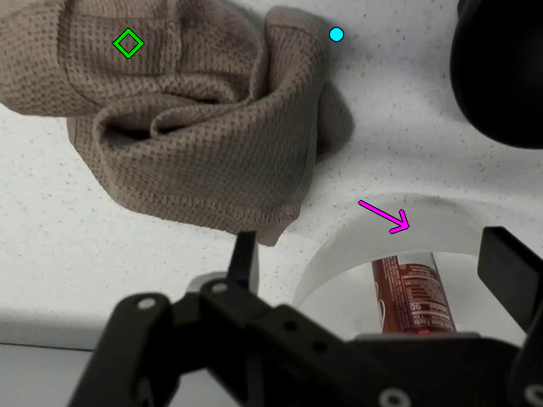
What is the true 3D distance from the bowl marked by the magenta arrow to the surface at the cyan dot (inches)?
~5.6 inches
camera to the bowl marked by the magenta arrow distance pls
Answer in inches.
~11.7 inches
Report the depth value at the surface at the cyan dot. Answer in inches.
~10.2 inches
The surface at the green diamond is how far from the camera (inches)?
~9.9 inches
